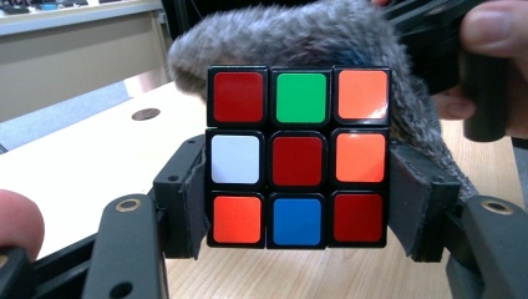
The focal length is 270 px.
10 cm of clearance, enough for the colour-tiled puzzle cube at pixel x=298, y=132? Yes
